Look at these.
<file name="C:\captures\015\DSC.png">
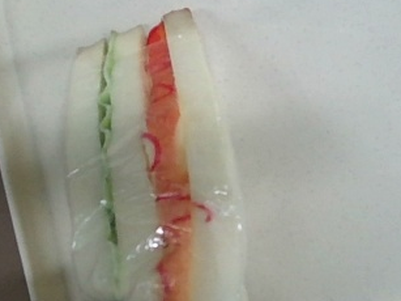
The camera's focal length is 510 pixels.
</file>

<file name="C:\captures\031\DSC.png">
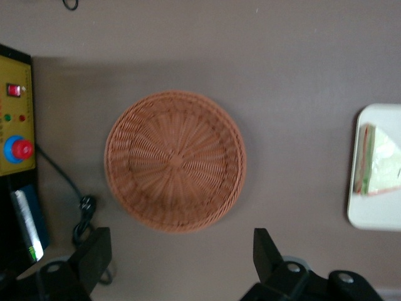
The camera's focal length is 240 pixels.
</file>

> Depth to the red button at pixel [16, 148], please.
Approx. 19.4 inches.
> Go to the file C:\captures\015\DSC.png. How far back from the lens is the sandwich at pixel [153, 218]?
Approx. 5.2 inches.
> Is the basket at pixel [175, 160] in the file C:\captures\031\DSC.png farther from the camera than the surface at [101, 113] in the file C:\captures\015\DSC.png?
Yes.
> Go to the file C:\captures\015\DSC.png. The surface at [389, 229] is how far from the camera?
Approx. 8.1 inches.
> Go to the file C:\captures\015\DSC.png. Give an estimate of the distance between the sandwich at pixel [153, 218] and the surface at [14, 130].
Approx. 3.8 inches.
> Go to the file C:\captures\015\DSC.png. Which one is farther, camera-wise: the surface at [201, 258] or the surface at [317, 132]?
The surface at [317, 132].
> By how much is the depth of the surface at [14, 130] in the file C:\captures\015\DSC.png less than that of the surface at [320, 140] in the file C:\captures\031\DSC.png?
12.7 inches.
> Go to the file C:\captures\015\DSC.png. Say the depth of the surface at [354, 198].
Approx. 8.0 inches.
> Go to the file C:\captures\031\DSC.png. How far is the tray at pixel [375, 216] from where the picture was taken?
Approx. 20.9 inches.
